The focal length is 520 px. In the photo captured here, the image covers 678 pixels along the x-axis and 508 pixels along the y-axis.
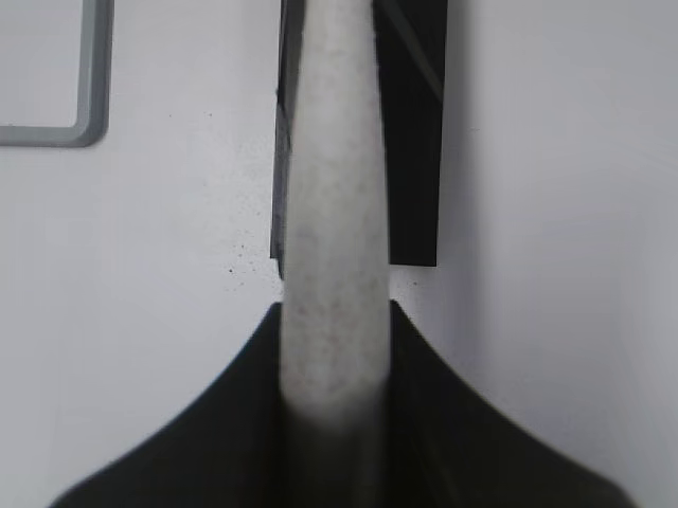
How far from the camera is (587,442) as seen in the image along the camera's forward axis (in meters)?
0.235

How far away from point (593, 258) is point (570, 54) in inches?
3.66

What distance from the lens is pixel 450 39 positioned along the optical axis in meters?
0.243

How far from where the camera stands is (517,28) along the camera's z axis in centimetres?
24.0

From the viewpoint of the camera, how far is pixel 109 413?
25.8 cm

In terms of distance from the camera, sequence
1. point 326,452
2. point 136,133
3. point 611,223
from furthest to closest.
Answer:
point 136,133, point 611,223, point 326,452

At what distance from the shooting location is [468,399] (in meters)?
0.079

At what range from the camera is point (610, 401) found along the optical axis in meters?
0.234

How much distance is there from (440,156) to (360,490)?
7.14 inches

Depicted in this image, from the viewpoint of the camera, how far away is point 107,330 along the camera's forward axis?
0.259 m

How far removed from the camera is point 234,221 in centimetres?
25.3

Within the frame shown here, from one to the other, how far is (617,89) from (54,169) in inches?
10.65

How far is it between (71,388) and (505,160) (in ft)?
0.781

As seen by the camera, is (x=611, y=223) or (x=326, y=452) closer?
(x=326, y=452)

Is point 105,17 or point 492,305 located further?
point 105,17

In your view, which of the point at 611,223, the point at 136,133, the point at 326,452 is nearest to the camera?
the point at 326,452

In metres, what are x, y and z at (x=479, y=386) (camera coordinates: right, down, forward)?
(0.063, 0.070, 0.240)

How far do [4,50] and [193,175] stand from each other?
0.115 meters

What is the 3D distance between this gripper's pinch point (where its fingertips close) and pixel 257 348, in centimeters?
3.0

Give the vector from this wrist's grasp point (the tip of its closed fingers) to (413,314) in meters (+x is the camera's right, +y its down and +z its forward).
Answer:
(0.035, 0.012, 0.122)

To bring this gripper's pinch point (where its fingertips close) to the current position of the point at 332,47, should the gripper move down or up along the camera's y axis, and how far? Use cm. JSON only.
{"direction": "up", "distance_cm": 5.8}

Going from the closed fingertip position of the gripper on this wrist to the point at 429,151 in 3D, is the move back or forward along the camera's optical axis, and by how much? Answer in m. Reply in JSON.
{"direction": "forward", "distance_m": 0.118}

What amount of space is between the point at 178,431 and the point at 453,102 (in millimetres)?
207

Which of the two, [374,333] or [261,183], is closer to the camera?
[374,333]

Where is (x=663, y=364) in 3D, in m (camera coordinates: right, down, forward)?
(0.143, 0.058, 0.232)

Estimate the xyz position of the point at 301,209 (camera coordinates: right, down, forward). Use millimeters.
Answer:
(-7, -4, 87)

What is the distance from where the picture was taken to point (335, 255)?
0.084 meters
